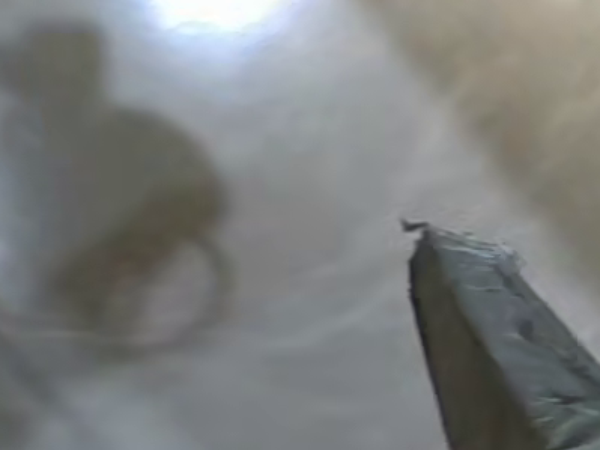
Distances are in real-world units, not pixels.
The straight-line distance between pixel 193,11 and pixel 525,50 is 20.2 centimeters.
From where the picture was taken, pixel 60,352 is about 62.2 centimeters away.
In this image, the depth of pixel 450,128 is roughly 63.2 centimeters.
From the viewpoint of this photo, pixel 193,11 is 60.0 centimeters away.
Pixel 384,101 lies at roughly 62.3 centimeters from the camera.
Taking depth into account, pixel 545,238 and pixel 384,101 are 14.0 centimeters apart.
